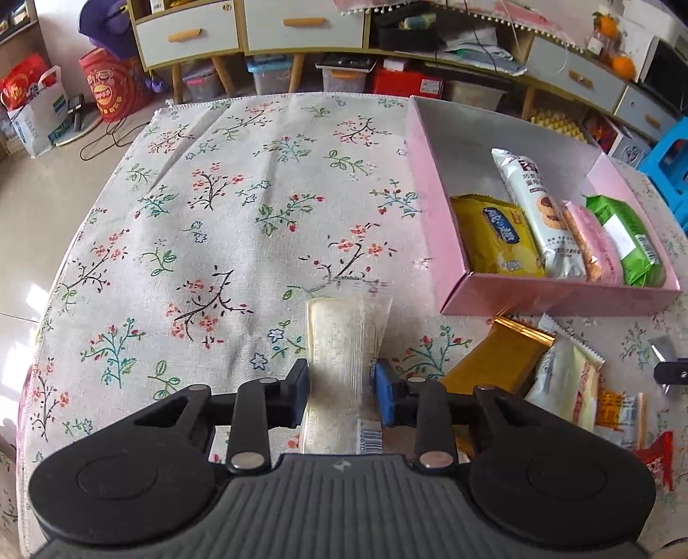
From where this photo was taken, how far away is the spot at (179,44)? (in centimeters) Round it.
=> 59 cm
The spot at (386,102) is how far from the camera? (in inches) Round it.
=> 10 in
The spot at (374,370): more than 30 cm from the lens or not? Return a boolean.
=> false
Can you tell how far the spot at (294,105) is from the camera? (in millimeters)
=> 253 mm
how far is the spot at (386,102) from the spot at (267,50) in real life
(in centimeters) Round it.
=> 64 cm
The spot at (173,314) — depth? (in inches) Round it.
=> 6 in
